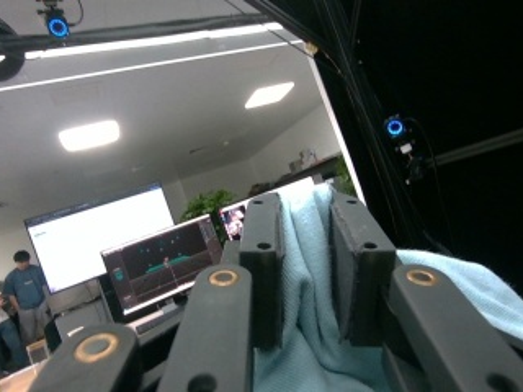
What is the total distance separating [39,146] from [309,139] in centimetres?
421.6

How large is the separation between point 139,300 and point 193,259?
13.84 inches

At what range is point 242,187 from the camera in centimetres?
682.5

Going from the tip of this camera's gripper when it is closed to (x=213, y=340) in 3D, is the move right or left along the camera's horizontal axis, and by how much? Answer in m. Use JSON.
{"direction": "left", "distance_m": 0.022}

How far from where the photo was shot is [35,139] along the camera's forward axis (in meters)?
4.322

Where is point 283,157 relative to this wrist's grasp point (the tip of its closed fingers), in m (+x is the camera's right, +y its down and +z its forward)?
(0.413, -0.743, 6.666)

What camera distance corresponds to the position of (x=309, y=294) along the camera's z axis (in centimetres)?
9.3

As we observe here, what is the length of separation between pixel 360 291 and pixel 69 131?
489.7 centimetres

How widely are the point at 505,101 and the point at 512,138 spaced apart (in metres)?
0.117

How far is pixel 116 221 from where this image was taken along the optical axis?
4918 millimetres

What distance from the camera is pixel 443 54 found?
121.9 centimetres

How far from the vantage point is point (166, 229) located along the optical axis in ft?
6.557

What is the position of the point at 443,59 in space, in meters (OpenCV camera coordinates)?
(0.646, -0.484, 1.225)

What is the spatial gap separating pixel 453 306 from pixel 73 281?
5.267m

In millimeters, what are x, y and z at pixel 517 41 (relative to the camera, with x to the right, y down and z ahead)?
(755, -456, 1010)

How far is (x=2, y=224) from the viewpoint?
226.45 inches

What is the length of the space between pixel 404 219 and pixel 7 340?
5082mm

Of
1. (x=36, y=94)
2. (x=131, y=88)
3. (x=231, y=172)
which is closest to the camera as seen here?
(x=36, y=94)

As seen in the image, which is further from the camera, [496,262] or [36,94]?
[36,94]

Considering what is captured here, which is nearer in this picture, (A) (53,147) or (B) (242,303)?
(B) (242,303)

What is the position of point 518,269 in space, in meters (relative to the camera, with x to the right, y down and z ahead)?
(0.926, 0.268, 1.234)

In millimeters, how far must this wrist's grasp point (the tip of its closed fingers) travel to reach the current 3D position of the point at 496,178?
1358

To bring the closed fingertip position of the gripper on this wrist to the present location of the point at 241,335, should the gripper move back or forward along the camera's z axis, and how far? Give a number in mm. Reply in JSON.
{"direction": "back", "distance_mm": 56}

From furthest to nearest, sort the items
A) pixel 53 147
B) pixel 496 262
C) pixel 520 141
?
pixel 53 147
pixel 496 262
pixel 520 141

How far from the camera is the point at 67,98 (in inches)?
152.76

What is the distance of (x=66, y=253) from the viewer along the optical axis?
463.6cm

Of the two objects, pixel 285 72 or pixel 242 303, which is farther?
pixel 285 72
